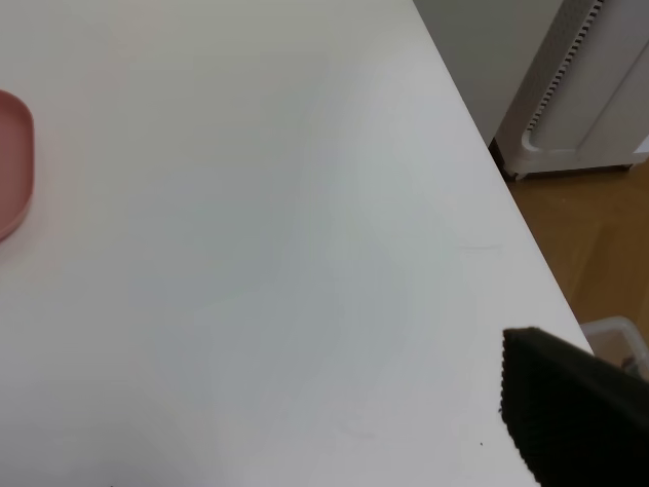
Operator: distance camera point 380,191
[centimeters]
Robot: Point 380,191 sits about 43.8 cm away.
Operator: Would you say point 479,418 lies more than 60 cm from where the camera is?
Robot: nope
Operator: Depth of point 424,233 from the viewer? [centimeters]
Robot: About 42.2 cm from the camera.
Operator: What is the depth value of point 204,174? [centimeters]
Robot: 43.9 cm from the camera.
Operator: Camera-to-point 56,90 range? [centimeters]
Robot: That's 46.8 cm.
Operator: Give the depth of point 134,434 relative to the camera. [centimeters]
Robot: Roughly 34.0 cm from the viewpoint.
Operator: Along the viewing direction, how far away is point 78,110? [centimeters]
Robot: I'd estimate 46.1 cm.
